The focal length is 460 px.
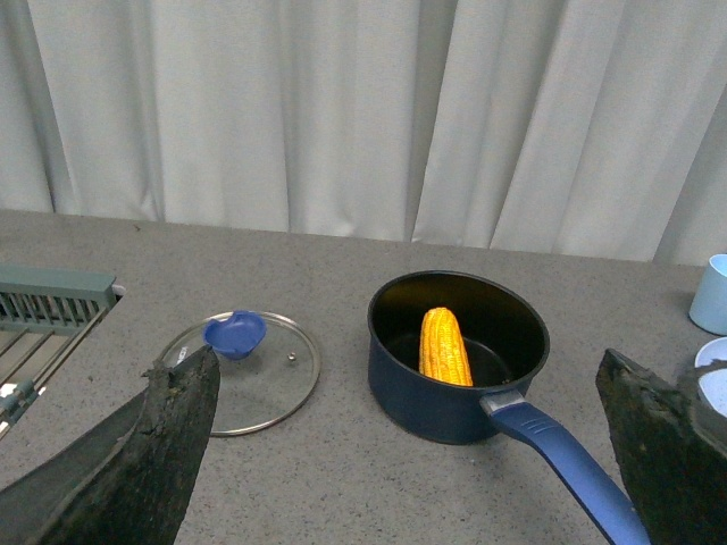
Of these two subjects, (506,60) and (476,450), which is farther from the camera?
(506,60)

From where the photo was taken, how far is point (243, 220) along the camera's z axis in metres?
0.732

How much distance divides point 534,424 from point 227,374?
0.990ft

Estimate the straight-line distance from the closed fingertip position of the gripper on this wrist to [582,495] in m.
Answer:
0.243

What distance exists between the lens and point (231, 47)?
0.585 meters

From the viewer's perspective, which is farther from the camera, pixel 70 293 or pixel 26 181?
pixel 26 181

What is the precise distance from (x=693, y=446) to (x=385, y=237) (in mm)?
667

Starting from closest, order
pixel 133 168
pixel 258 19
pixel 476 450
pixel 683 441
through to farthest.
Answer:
pixel 683 441, pixel 476 450, pixel 258 19, pixel 133 168

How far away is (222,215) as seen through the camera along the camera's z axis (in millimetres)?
729

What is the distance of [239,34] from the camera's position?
0.576 meters

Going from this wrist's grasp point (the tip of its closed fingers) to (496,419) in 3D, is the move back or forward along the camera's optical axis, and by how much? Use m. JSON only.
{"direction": "forward", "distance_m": 0.248}

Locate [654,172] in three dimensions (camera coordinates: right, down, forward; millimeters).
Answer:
(415, -153, 639)

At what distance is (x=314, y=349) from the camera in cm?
50.4

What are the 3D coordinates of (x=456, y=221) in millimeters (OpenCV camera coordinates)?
(145, -90, 708)

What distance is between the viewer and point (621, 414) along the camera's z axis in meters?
0.089

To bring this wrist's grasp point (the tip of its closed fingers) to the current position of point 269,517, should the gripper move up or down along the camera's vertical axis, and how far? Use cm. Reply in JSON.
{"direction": "down", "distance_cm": 16.8}

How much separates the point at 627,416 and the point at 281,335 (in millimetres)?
463

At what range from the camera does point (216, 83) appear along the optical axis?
24.15 inches

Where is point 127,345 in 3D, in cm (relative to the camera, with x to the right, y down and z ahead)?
(-26.4, 7.5, 50.6)

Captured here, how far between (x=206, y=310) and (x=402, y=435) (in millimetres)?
292

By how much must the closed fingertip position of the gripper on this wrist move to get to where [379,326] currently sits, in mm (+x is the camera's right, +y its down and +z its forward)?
(8, 31, 373)

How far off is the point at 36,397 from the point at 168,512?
0.492m

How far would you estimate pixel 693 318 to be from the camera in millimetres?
603

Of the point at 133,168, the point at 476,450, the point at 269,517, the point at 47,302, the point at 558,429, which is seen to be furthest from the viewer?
the point at 133,168

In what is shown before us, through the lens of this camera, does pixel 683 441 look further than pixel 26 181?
No

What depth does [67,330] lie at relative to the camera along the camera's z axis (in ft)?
2.025

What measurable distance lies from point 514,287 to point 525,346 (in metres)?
0.207
